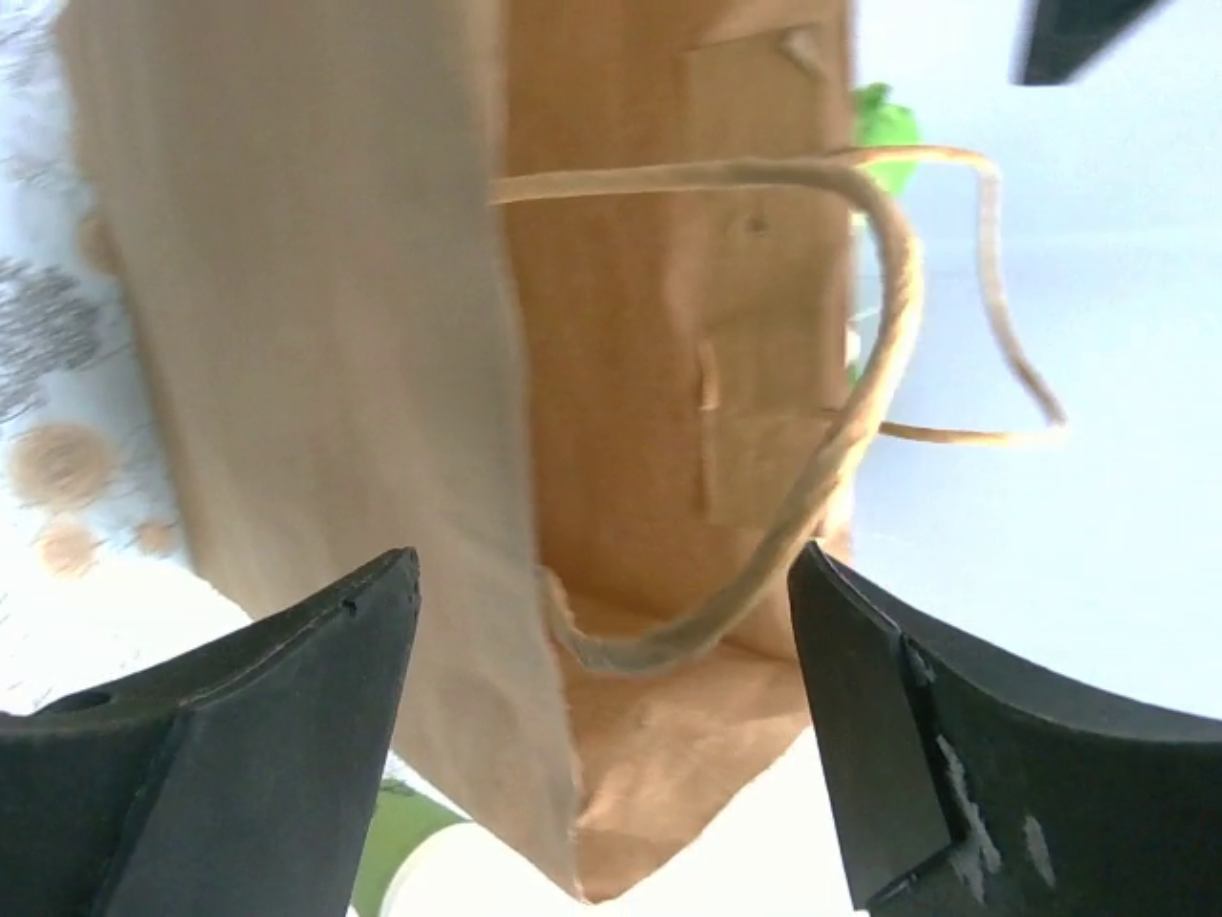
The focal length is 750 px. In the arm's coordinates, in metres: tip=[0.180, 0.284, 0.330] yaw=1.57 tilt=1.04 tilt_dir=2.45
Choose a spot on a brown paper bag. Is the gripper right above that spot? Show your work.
Brown paper bag: pixel (294, 163)
Going straight down, the gripper lands at: (477, 531)
Offset right in the picture ≈ -0.014 m
Offset up in the picture ≈ 0.090 m
Picture right, in the arm's axes = (cos(yaw), sin(yaw)) = (cos(1.57), sin(1.57)) = (0.001, 1.000)
Picture up, in the arm's axes = (-sin(yaw), cos(yaw)) = (-1.000, 0.001)
Move = offset right * picture right + offset up * picture up = -0.014 * (0.001, 1.000) + 0.090 * (-1.000, 0.001) = (-0.090, -0.014) m
Target = tip + move = (0.180, 0.284) + (-0.090, -0.014) = (0.090, 0.270) m
Length of the move = sqrt((-0.090)^2 + (-0.014)^2) = 0.091 m
Lined up (within 0.02 m)? 0.091 >= 0.02, so no
